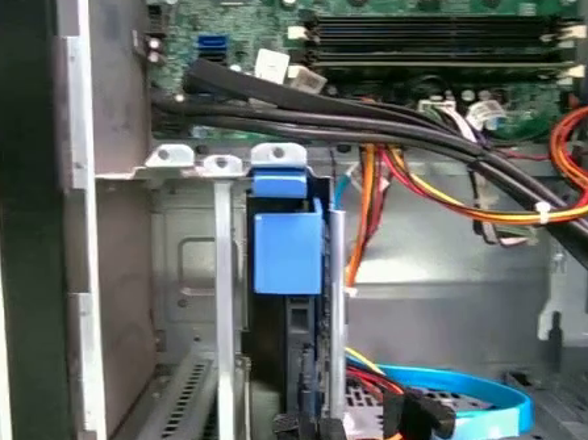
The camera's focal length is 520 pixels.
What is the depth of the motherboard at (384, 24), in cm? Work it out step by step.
Actual span ≈ 23.4 cm
Edges: (149, 24), (578, 24)
Span in pixels = 578 - 149 = 429 px
Distance = focal length × actual span / span in pixels = 520 × 23.4 / 429 = 28.4 cm
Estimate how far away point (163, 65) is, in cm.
29.8
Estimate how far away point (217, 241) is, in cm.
17.0
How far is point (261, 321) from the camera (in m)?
0.173
